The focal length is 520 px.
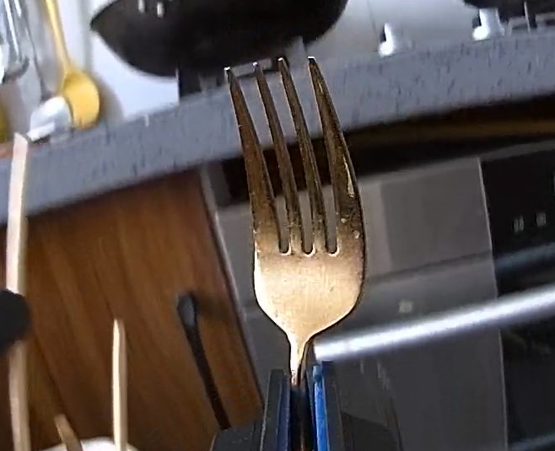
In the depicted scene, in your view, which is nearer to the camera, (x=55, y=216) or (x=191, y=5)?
(x=55, y=216)

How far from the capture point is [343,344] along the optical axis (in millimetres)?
353

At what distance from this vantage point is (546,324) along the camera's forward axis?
1.261 ft

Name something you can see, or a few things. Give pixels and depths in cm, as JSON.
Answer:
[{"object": "gold fork", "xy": [295, 238], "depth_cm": 13.3}]

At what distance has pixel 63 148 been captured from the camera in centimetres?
34.6

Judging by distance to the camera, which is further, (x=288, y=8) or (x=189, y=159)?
(x=288, y=8)

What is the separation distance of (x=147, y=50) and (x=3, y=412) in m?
0.429

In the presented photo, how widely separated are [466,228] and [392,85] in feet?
0.406

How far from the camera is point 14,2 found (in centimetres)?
83.9

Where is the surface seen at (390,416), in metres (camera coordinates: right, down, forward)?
(0.094, 0.160, 0.408)

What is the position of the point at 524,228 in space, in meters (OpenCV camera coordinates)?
(0.190, 0.000, 0.369)

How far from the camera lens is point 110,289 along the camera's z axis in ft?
1.303

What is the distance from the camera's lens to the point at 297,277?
0.433 feet

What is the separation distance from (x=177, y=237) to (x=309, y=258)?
266 millimetres

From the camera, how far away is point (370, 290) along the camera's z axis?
15.17 inches

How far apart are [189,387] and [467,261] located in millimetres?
246

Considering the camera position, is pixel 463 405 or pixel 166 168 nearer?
pixel 166 168

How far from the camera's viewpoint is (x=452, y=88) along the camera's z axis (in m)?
0.323
